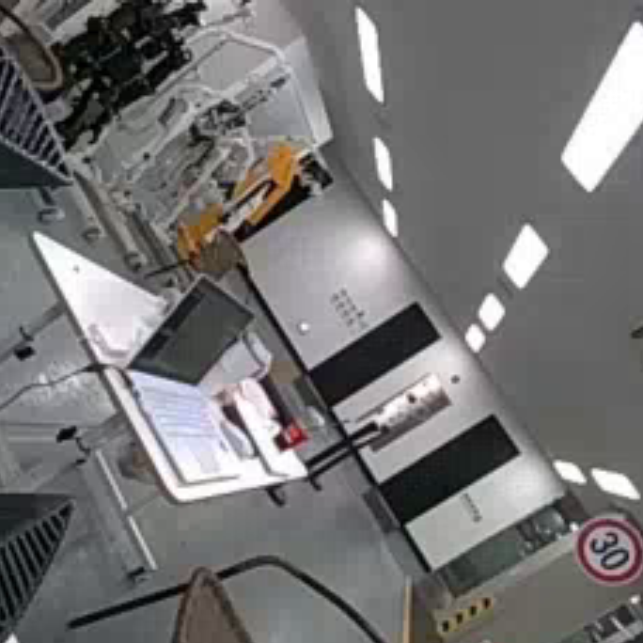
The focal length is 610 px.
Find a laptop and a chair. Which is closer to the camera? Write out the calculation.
Laptop: pixel (196, 331), depth ≈ 127.5 cm
Chair: pixel (218, 635), depth ≈ 150.3 cm
Compare the depths: 127.5 < 150.3
Closer: laptop
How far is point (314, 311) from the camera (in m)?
9.013
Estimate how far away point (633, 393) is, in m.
4.844
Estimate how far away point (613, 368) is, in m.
4.966
